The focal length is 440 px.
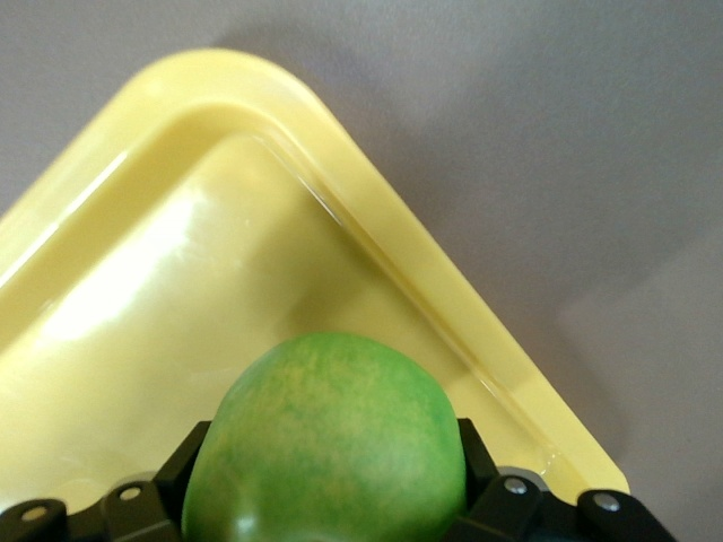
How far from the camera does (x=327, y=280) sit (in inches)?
6.51

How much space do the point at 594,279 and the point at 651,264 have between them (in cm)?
2.3

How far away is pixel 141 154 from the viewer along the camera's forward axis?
0.121m

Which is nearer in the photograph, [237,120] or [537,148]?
[237,120]

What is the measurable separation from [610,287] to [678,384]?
2.73 inches

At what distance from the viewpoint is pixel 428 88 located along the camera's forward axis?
0.479ft

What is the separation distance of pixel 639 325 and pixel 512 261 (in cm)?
6.9

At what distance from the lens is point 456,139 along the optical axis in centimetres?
15.3

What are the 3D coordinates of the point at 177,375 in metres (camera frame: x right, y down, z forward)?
(-0.078, 0.043, 0.182)

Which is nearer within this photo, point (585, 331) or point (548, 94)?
point (548, 94)

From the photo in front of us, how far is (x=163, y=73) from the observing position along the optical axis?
0.358 ft

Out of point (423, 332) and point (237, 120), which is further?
point (423, 332)

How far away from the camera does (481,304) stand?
14.0 centimetres

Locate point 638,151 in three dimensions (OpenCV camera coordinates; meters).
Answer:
(0.100, -0.044, 0.158)

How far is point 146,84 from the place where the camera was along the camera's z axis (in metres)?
0.110

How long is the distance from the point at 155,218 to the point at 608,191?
16.6 centimetres

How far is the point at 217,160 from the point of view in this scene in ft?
0.475

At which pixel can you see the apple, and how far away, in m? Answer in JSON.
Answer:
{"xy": [329, 446], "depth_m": 0.102}
